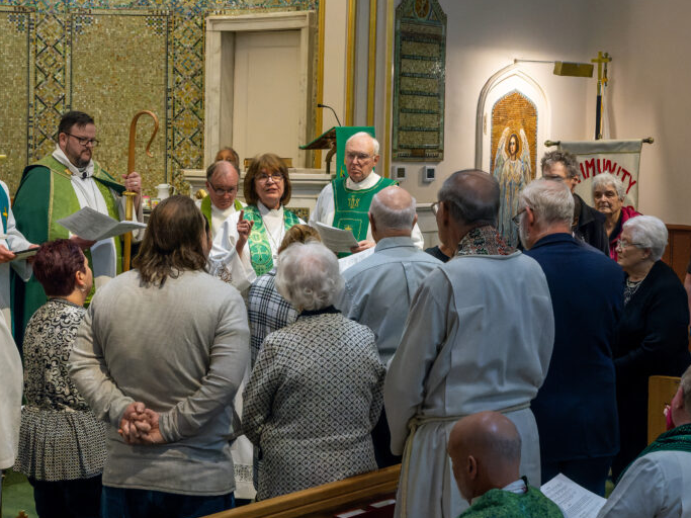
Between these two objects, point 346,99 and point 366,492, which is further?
point 346,99

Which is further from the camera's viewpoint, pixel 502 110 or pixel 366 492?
pixel 502 110

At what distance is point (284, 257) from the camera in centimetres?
368

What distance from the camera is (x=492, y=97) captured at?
11.4 metres

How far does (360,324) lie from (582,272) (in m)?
0.89

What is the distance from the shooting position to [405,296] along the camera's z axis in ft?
13.7

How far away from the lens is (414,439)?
3.50 m

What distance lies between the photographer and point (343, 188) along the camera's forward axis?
23.6 ft

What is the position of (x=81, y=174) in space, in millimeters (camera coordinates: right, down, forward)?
(-1553, -499, 6805)

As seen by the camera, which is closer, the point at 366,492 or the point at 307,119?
the point at 366,492

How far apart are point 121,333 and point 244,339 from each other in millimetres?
383

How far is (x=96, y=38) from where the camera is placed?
1178cm

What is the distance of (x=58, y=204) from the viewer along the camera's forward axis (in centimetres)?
676

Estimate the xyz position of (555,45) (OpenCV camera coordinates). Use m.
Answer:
(2.12, -2.17, 12.09)

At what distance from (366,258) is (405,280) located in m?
0.21

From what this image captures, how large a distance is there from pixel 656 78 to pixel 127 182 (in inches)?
272

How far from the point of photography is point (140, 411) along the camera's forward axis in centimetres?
355

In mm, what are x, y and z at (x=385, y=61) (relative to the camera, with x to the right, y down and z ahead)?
(339, -1677, 10017)

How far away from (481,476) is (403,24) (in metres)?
7.92

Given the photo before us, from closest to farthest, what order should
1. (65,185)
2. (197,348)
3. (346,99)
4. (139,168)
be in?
(197,348) < (65,185) < (346,99) < (139,168)

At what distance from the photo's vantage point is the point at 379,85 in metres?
10.1

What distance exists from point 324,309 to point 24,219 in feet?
11.9

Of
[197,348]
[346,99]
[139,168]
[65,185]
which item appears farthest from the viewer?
[139,168]
